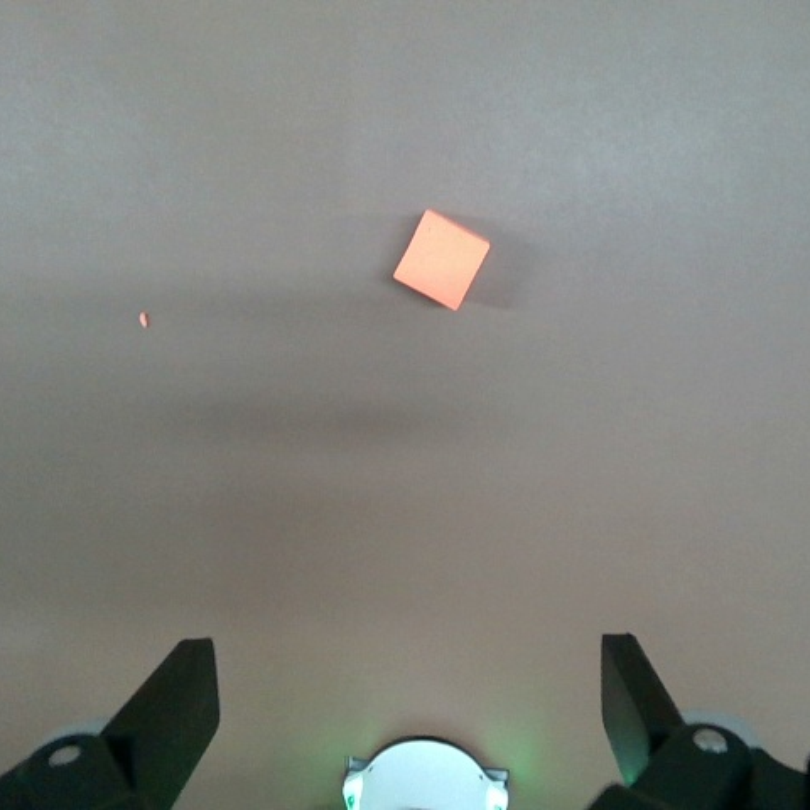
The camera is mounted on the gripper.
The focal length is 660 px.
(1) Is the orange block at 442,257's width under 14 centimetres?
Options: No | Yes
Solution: Yes
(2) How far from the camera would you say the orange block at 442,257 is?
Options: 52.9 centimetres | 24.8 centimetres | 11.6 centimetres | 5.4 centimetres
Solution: 52.9 centimetres
